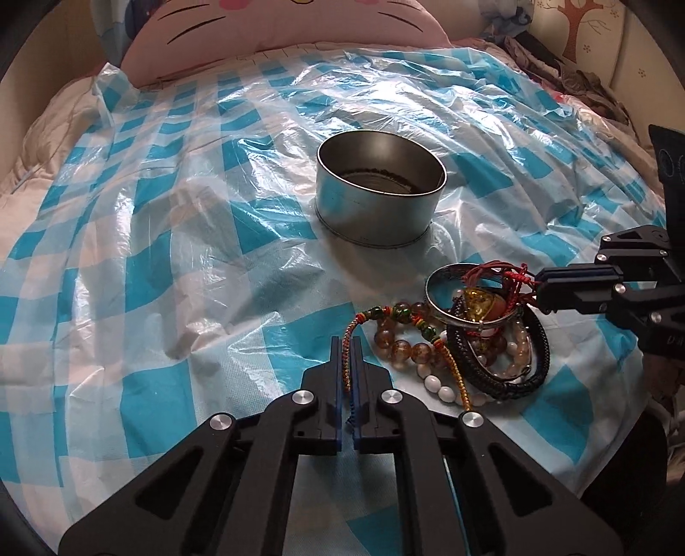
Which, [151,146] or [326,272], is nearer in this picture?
[326,272]

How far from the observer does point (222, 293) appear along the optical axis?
0.152 metres

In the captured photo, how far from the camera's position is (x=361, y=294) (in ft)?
0.535

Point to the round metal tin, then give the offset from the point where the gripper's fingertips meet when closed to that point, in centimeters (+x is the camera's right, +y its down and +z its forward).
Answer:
[380,195], offset (2.5, -8.5, 2.3)

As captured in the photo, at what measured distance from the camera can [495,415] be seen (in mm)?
111

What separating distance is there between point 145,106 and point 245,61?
0.317 meters

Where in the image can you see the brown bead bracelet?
(407, 337)

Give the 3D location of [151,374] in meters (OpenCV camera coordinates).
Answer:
(-0.116, 0.059, 0.124)

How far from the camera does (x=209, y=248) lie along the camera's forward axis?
0.170 m

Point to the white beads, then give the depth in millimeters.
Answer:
(444, 391), 121 millimeters

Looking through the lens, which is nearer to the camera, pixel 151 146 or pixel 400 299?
pixel 400 299

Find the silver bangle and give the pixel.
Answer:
(466, 299)

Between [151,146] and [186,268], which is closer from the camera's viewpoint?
[186,268]

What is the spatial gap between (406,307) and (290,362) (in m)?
0.075

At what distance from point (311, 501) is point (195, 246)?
0.175 meters

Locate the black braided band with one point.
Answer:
[513,364]

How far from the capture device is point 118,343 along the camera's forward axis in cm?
13.5

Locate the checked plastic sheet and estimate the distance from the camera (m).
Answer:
(171,256), 0.167 m

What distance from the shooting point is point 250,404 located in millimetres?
103

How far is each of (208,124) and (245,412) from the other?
0.392 m

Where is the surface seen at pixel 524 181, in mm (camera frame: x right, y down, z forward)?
(212, -112, 235)

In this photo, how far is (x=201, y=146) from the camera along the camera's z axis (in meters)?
0.247

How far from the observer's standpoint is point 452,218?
210mm
